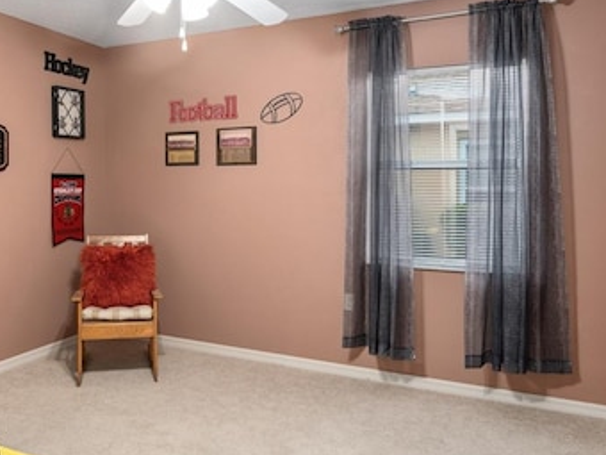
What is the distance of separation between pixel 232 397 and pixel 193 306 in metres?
1.06

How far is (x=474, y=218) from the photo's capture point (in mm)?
3466

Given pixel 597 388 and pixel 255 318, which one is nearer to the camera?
pixel 597 388

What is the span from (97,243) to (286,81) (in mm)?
1810

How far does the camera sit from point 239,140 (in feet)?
13.4

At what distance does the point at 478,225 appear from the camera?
346 cm

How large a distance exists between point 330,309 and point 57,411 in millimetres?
1844

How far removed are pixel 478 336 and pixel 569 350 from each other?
0.47 meters

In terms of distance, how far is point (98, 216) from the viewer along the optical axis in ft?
14.7

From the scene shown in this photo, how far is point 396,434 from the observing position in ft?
10.1

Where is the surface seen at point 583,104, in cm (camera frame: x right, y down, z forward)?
(154, -70, 335)

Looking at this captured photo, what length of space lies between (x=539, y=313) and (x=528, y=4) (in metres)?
1.74

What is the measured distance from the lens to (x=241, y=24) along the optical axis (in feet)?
12.9

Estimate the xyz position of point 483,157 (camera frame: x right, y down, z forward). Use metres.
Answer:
(1.03, -0.41, 3.42)

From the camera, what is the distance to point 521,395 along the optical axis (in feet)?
11.8

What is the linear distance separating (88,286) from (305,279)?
1501 millimetres

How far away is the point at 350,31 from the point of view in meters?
3.67

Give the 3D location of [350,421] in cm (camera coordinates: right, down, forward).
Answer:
(23, 105, 320)

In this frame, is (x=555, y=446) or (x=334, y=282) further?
(x=334, y=282)

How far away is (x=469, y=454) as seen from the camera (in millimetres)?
2925
